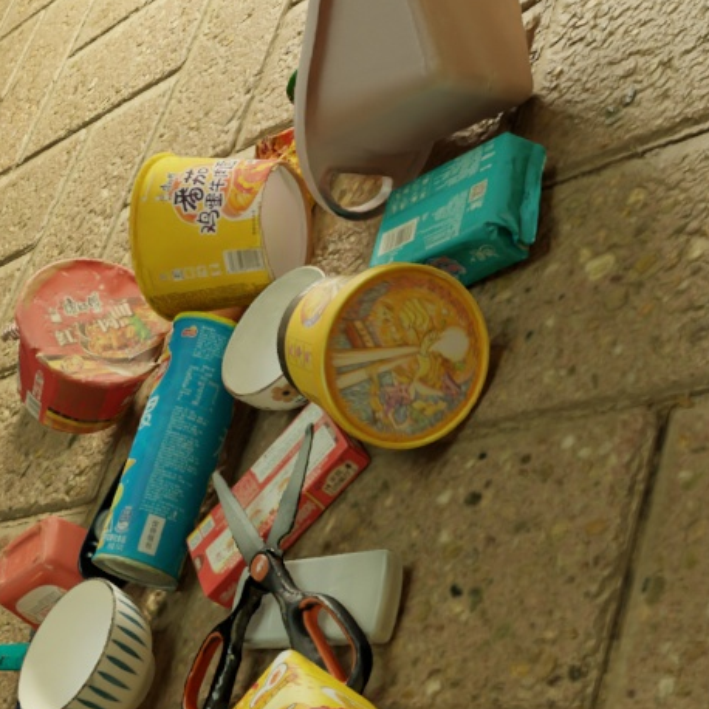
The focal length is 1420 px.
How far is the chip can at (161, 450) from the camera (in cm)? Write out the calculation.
Edges: (222, 316), (129, 582)
Real size across the line of sight: about 22.0 cm
Size in pixels = sqrt((222 - 129)^2 + (582 - 316)^2) = 282 px
Depth = focal length * real size / size in pixels = 1420 * 22.0 / 282 = 110.8 cm
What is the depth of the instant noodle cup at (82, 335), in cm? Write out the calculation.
Edges: (91, 258), (91, 433)
Real size across the line of sight: about 15.6 cm
Size in pixels = 433 - 258 = 175 px
Depth = focal length * real size / size in pixels = 1420 * 15.6 / 175 = 126.6 cm
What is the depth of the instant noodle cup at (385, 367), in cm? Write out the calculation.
Edges: (280, 356), (490, 356)
Real size across the line of sight: about 14.0 cm
Size in pixels = 490 - 280 = 210 px
Depth = focal length * real size / size in pixels = 1420 * 14.0 / 210 = 94.7 cm
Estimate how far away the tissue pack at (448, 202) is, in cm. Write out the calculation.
Edges: (381, 219), (539, 219)
Real size across the line of sight: about 11.0 cm
Size in pixels = 539 - 381 = 158 px
Depth = focal length * real size / size in pixels = 1420 * 11.0 / 158 = 98.9 cm
